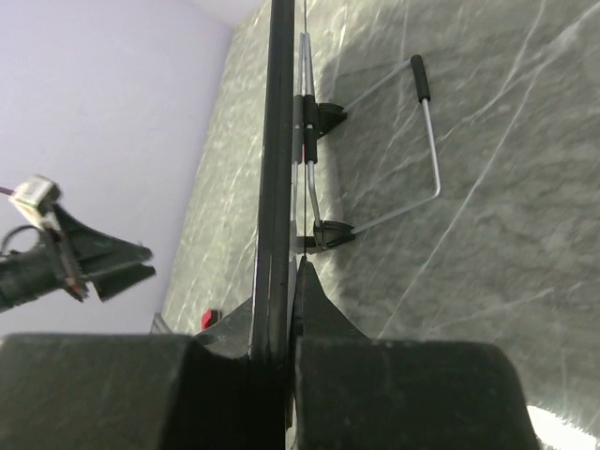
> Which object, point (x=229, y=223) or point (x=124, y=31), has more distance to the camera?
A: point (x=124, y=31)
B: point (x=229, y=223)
A
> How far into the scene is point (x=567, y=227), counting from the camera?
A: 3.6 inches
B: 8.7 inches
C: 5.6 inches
B
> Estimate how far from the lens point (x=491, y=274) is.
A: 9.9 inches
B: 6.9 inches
A
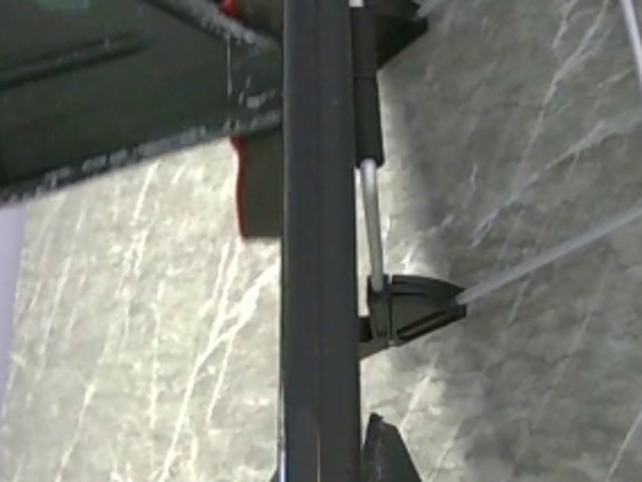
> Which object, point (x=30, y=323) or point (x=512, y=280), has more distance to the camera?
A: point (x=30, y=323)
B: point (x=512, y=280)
A
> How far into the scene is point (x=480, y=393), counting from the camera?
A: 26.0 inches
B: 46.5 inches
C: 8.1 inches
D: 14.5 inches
D
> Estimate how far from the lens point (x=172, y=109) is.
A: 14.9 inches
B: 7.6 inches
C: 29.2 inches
B
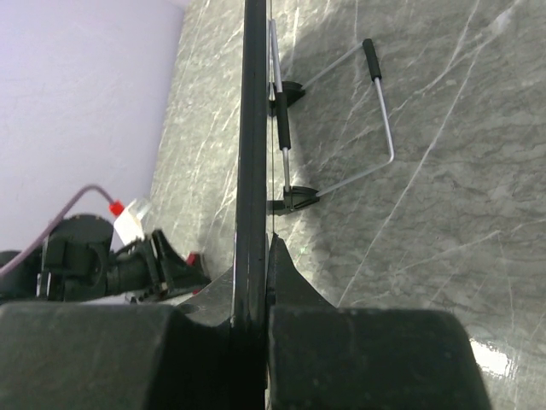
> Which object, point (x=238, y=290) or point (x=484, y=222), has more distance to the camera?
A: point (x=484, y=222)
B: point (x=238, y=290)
A
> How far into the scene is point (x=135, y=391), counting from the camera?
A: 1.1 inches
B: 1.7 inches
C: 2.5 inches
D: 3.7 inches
A
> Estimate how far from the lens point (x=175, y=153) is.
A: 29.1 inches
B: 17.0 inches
A
